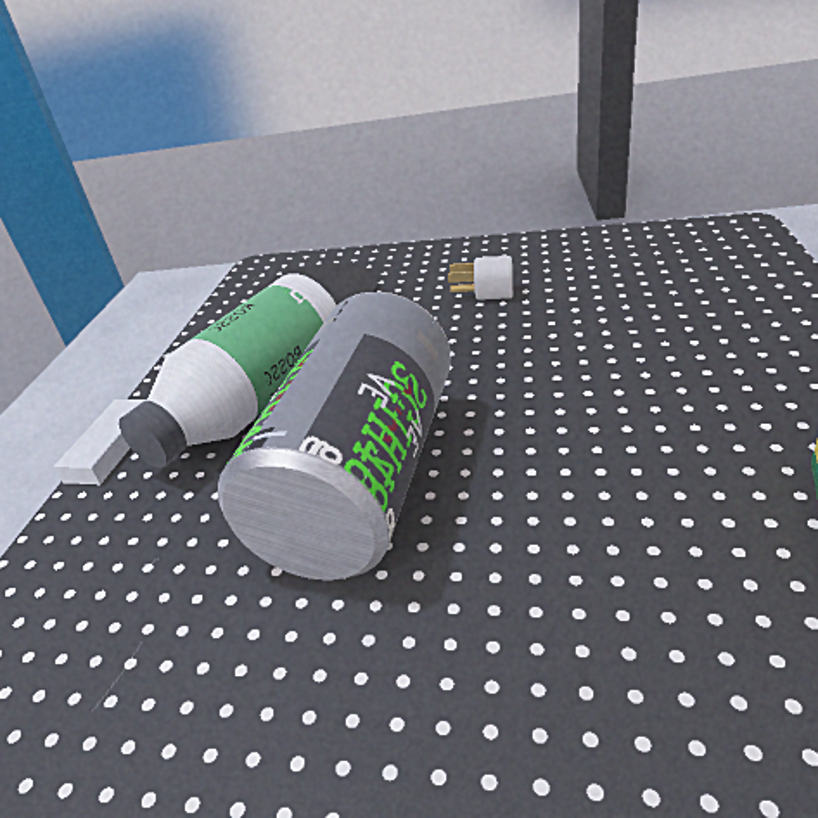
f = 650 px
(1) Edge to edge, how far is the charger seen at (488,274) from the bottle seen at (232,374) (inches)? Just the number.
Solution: 3.3
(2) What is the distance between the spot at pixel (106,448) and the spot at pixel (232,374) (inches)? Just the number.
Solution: 3.1
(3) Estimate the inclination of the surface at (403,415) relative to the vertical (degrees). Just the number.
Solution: 26
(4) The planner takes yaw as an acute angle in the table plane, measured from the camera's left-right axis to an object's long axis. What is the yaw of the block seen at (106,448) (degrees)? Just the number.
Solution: 79
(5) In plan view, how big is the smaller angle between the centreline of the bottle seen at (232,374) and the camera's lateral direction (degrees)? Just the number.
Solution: 59
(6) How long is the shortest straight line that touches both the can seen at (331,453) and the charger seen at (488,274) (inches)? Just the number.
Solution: 4.1
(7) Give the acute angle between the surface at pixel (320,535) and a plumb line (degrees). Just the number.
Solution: 0
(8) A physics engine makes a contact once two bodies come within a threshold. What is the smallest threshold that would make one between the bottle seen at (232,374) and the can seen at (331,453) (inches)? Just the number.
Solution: 0.7
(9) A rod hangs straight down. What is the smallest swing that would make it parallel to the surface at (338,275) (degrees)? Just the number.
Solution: 90
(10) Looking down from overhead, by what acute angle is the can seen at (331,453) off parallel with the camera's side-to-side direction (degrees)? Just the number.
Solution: 76
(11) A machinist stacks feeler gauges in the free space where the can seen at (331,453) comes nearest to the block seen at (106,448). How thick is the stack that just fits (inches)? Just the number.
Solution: 4.0
